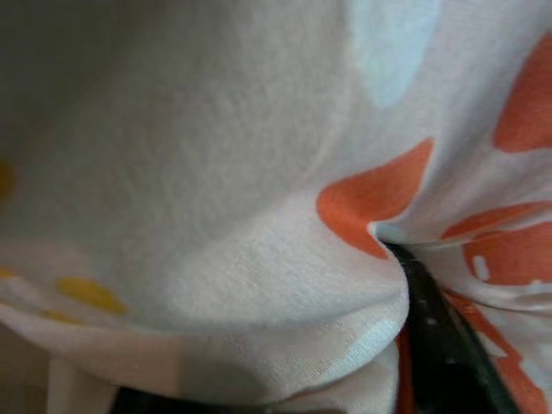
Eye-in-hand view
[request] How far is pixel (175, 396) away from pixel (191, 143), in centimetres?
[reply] approx. 4.3 centimeters
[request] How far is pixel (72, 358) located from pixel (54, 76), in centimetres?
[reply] approx. 5.1 centimeters
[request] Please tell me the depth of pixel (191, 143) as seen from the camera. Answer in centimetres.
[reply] approx. 5.7 centimeters
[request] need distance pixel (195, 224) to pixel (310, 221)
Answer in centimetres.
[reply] approx. 2.0 centimeters
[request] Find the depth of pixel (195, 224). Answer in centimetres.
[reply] approx. 6.2 centimeters
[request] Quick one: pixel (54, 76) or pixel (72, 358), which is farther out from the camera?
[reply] pixel (72, 358)
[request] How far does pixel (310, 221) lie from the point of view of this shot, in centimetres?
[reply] approx. 6.3 centimeters
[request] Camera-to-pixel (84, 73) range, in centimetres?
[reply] approx. 4.5 centimeters
